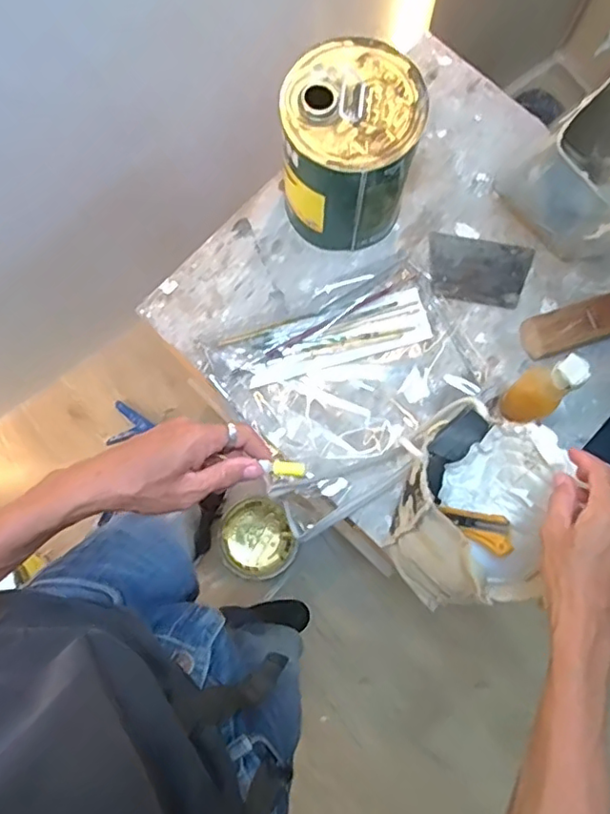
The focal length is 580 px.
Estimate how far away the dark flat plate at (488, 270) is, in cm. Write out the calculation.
Endpoints: (428, 260), (527, 276)
Actual size ≈ 14.2 cm
Apparent size = √((527 - 428)² + (276 - 260)²) = 100 px
Depth = focal length × actual size / apparent size = 580 × 14.2 / 100 = 82.4 cm
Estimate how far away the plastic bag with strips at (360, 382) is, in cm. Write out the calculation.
Endpoints: (226, 399), (446, 304)
Actual size ≈ 32.1 cm
Apparent size = √((446 - 226)² + (399 - 304)²) = 240 px
Depth = focal length × actual size / apparent size = 580 × 32.1 / 240 = 77.6 cm
